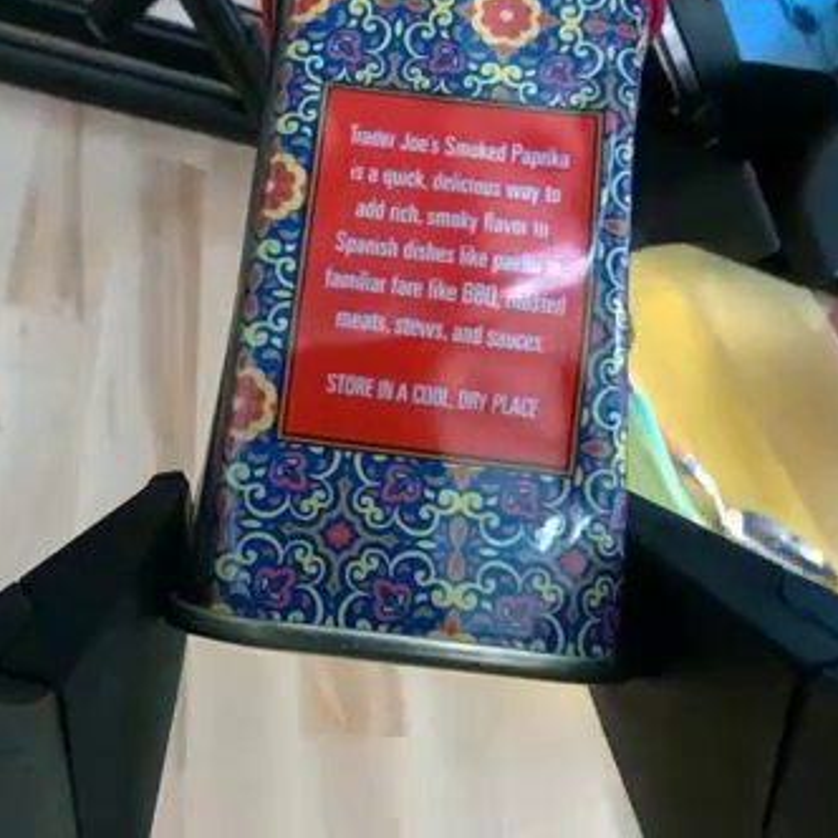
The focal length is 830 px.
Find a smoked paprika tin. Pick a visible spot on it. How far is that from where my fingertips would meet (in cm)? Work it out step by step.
Where the fingertips would meet: pixel (393, 519), depth: about 10.9 cm
Smoked paprika tin: pixel (432, 309), depth: about 8.0 cm
Forward = object depth - fingertip depth = 8.0 - 10.9 = -2.9 cm
Right of the fingertips: about 0.1 cm
Down from the fingertips: about -2.5 cm
Total distance = sqrt(forward^2 + right^2 + down^2) = sqrt((-2.9)^2 + 0.1^2 + (-2.5)^2) = 3.8 cm
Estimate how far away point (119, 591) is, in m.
0.076
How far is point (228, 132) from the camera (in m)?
0.481
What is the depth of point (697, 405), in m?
0.496
